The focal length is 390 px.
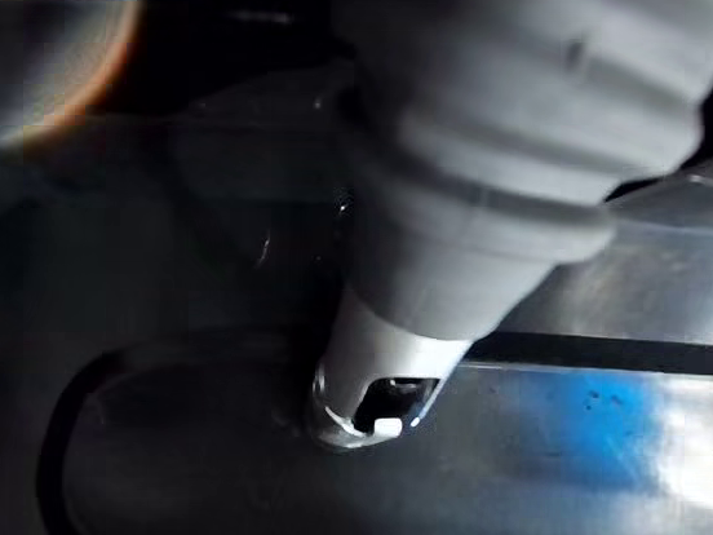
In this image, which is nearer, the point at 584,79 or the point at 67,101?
the point at 584,79

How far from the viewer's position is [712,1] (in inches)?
2.72

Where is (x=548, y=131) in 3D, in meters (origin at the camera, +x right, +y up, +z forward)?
(0.036, 0.025, 0.073)

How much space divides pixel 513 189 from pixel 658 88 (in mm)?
32

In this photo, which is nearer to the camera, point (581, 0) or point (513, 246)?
point (581, 0)

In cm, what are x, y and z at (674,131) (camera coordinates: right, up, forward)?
(5.8, 2.5, 7.1)

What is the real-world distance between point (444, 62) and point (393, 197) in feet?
0.075

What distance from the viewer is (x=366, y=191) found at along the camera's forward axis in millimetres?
72

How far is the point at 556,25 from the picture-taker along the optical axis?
2.48 inches

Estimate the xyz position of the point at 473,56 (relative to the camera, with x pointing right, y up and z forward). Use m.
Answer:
(0.017, 0.031, 0.058)

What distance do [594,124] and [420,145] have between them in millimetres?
38

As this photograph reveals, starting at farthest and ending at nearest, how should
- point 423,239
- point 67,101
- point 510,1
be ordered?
point 67,101 → point 423,239 → point 510,1

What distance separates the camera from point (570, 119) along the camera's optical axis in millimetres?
75

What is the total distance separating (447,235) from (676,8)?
0.186 ft

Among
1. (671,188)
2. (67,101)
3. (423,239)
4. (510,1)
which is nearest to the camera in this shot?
(510,1)

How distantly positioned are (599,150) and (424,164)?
3.7cm

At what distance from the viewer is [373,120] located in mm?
65

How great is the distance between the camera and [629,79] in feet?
0.245

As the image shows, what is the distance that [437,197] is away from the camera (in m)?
0.078

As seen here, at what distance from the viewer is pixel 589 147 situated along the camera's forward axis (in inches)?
3.04

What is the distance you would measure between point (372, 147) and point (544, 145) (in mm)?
34

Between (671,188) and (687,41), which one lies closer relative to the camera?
(687,41)

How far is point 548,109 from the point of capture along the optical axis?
7.0cm
